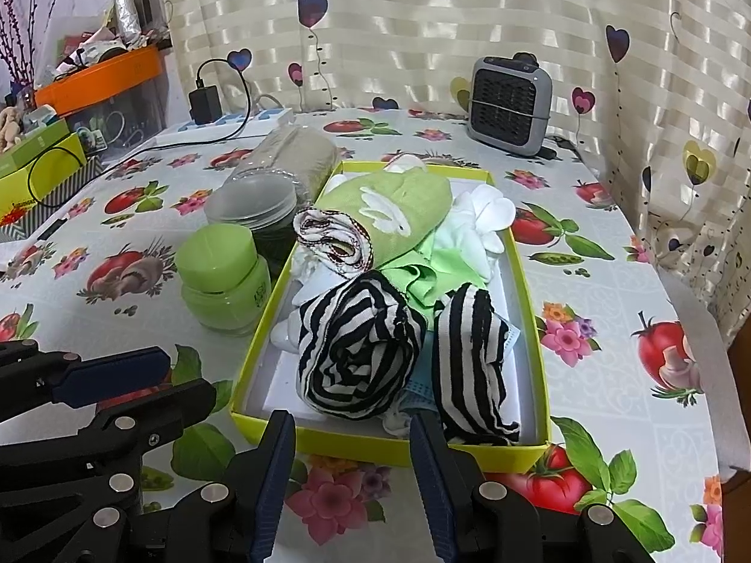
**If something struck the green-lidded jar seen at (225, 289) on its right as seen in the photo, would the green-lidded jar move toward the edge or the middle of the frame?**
the edge

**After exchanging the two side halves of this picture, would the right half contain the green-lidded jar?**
yes

